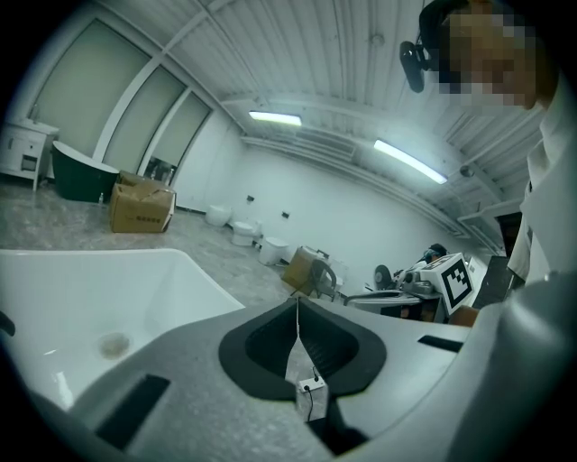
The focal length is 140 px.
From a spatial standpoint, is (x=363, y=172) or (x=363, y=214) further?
(x=363, y=214)

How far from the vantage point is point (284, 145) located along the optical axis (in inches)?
117.83

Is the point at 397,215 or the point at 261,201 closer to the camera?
the point at 397,215

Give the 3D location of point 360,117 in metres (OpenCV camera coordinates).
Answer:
(0.958, -1.642, 1.498)

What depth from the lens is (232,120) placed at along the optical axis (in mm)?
2933

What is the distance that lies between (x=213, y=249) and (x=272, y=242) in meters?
1.11

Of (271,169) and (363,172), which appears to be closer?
(363,172)

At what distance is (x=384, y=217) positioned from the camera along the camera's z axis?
2736 millimetres

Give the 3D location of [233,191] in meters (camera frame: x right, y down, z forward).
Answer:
(-1.819, -1.211, 3.815)

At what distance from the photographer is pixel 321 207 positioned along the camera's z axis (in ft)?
10.27

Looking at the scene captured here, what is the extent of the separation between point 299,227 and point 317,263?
4.400 feet

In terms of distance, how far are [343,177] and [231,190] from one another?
10.419 feet

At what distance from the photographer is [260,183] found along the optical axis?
3591mm

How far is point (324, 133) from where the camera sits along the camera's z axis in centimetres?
232.9

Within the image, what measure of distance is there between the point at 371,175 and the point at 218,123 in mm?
3889

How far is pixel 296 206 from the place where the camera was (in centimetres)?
329.5

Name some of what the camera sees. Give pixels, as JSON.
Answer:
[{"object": "bathtub", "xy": [99, 298]}]

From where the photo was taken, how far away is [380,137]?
176.2 centimetres
